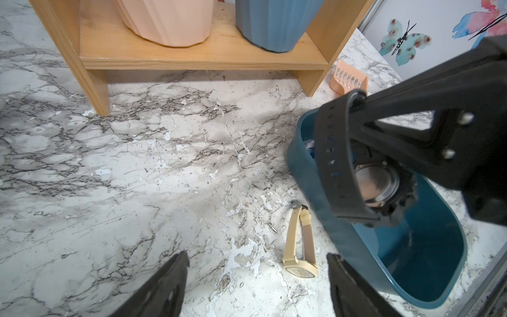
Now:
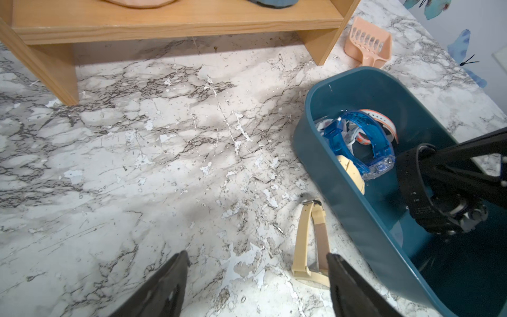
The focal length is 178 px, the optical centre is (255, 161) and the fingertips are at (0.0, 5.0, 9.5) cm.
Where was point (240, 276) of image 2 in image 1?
[240, 266]
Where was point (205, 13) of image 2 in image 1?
[222, 54]
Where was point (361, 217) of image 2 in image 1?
[339, 219]
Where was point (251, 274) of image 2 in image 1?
[249, 264]
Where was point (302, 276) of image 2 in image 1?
[291, 264]
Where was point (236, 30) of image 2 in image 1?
[245, 67]
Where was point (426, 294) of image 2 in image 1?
[390, 283]
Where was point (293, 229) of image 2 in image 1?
[284, 229]
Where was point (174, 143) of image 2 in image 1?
[187, 152]
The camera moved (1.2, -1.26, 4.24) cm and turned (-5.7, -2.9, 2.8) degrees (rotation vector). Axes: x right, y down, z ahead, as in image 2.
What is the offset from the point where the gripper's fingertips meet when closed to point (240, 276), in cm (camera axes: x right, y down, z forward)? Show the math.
In image 1: (240, 266)
Lens distortion: small
Without the rotation = (240, 266) rotated by (5.7, 2.9, -2.8) degrees = (254, 244)
Shift in y = 244 - 276 = -32 px
Pixels from centre = 244 - 161 = 83 px
Depth = (focal length × move down - pixels from centre × move ahead) / shift = (178 × (-1.26) - 83 × 4.24) / (-32) = (-224.28 - 351.92) / (-32) = -576.2 / (-32) = 18.0 cm
Right of the camera ≈ -1.5 cm
Down from the camera ≈ 11.0 cm
Offset = (right, down, depth) - fingertips = (-1.5, 11.0, 18.0) - (0.0, 5.0, 9.5) = (-1.5, 6.0, 8.5) cm
Between the fingers? no
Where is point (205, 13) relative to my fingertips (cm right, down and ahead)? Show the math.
In image 1: (222, 54)
Lens distortion: small
Without the rotation = (222, 54) rotated by (5.7, 2.9, -2.8) degrees = (223, 31)
Shift in x = 223 - 205 = 18 px
Pixels from centre = 223 - 255 = -32 px
Depth = (focal length × move right - pixels from centre × move ahead) / shift = (178 × 1.2 - (-32) × 4.24) / 18 = (213.6 - (-135.68)) / 18 = 349.28 / 18 = 19.4 cm
Right of the camera ≈ -5.5 cm
Down from the camera ≈ -15.1 cm
Offset = (right, down, depth) - fingertips = (-5.5, -15.1, 19.4) - (0.0, 5.0, 9.5) = (-5.5, -20.1, 9.9) cm
Between the fingers? no
